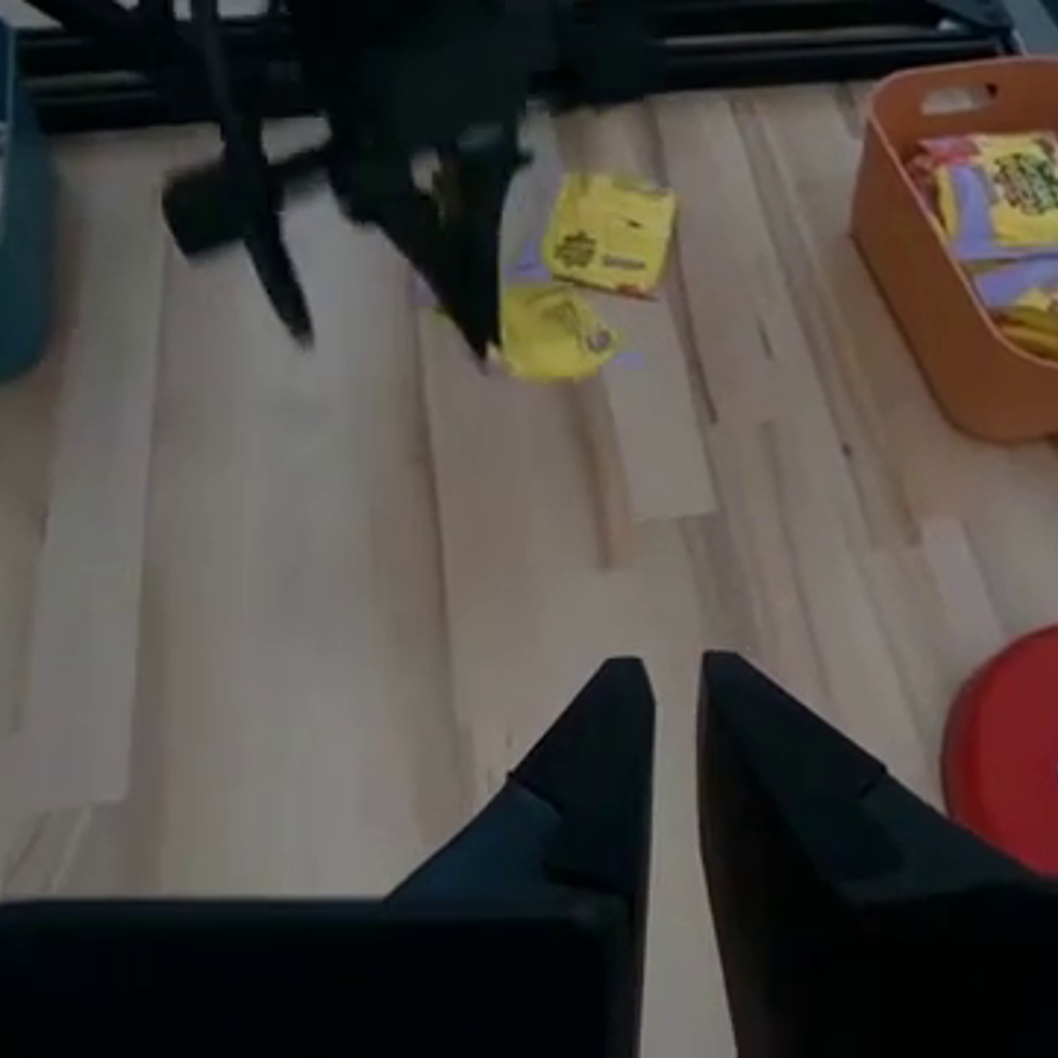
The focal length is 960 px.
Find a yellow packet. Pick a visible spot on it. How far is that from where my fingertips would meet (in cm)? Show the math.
Where the fingertips would meet: at (650, 696), depth ≈ 10.9 cm
Yellow packet: at (612, 218), depth ≈ 54.5 cm
Ahead = object depth - fingertip depth = 54.5 - 10.9 = 43.6 cm
Right of the fingertips ≈ 2.1 cm
Down from the fingertips ≈ -19.9 cm
Total distance = √(ahead² + right² + down²) = √(43.6² + 2.1² + (-19.9)²) = 48.0 cm
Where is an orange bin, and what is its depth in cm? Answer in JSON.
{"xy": [1009, 395], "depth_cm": 44.8}
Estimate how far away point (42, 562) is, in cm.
43.9
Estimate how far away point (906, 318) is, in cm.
50.8
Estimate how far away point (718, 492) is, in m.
0.47
